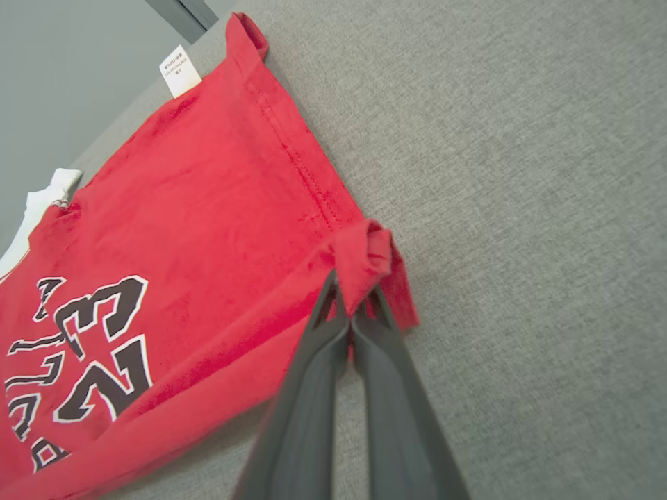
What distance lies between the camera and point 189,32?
2.053 ft

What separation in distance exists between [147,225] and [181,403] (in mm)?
129

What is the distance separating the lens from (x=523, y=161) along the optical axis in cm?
13.5

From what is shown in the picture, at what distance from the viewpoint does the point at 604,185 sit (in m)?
0.120

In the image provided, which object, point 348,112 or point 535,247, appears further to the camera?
point 348,112

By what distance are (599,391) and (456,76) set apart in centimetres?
14.3

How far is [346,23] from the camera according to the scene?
21.3 centimetres

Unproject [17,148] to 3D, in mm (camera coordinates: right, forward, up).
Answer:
(-656, 687, 210)

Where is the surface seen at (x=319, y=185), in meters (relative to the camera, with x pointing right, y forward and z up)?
(-0.006, 0.167, 0.032)

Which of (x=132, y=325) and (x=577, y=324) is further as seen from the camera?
(x=132, y=325)

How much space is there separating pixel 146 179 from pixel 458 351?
23.7cm

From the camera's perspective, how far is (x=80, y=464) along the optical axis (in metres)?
0.169

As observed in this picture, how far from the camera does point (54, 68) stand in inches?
23.53

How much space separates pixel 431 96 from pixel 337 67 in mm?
68

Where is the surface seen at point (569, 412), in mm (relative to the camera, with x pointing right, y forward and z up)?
(78, 111, -54)

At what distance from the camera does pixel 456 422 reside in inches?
4.86

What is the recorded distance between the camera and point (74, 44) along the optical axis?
57.8 cm

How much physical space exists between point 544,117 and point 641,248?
62 mm

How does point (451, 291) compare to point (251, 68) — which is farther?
point (251, 68)

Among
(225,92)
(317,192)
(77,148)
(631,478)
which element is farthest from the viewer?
(77,148)

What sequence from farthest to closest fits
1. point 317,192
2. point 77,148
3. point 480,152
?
1. point 77,148
2. point 317,192
3. point 480,152

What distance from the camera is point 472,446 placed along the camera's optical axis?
0.395ft

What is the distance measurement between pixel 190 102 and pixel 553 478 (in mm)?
299
